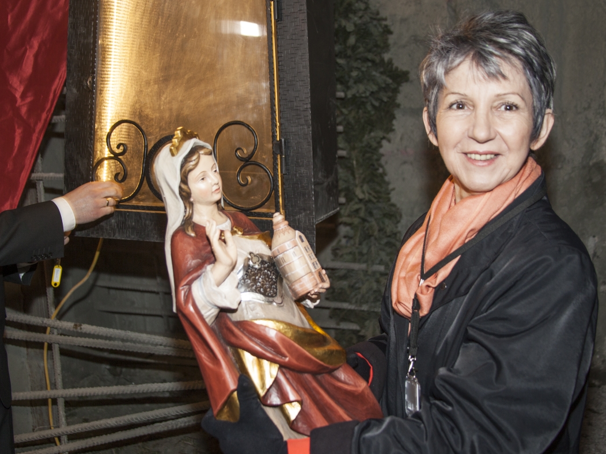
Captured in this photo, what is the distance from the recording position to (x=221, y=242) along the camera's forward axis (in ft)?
4.11

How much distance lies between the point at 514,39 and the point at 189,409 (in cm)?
241

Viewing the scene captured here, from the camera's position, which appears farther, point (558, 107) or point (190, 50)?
point (558, 107)

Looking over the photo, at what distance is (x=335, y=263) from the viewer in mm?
3343

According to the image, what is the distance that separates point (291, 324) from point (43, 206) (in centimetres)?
113

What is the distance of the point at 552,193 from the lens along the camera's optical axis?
3.41 metres

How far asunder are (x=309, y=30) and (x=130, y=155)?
30.4 inches

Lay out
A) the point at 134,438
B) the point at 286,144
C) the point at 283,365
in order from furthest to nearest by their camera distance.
the point at 134,438 → the point at 286,144 → the point at 283,365

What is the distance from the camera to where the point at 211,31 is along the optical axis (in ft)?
6.33

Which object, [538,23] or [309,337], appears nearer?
[309,337]

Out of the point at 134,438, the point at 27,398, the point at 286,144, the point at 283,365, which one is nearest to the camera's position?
the point at 283,365

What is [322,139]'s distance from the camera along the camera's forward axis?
1.94 meters

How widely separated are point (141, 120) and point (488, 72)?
1.24 meters

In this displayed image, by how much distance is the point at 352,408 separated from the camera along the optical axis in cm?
132

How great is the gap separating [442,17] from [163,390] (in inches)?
103

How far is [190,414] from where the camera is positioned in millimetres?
3712

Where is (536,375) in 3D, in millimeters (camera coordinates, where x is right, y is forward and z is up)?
(452, 1105, -287)

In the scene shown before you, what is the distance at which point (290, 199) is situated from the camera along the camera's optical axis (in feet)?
6.06

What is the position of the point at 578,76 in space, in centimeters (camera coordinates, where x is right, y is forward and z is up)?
(158, 324, 87)

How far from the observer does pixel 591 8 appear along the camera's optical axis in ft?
10.3

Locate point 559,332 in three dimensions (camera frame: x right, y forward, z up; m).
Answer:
(0.50, 1.12, -0.21)

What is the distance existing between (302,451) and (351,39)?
2.51 m

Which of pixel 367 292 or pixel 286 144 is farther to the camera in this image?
pixel 367 292
